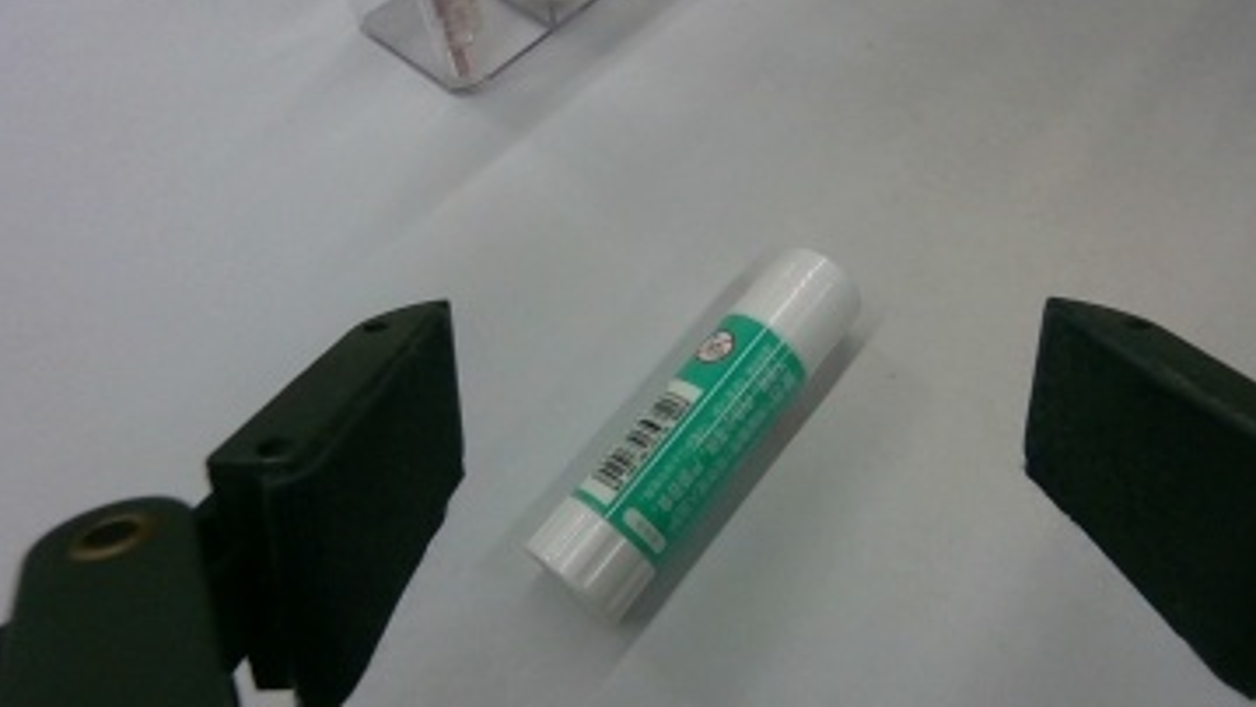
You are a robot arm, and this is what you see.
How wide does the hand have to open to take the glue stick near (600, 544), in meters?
0.024 m.
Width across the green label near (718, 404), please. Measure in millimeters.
21 mm.
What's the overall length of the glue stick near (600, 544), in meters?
0.094 m.
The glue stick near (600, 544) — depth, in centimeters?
15.3 cm.
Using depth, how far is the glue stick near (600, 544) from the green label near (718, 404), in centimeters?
3.9 cm.
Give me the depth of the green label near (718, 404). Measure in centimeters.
16.8 cm.
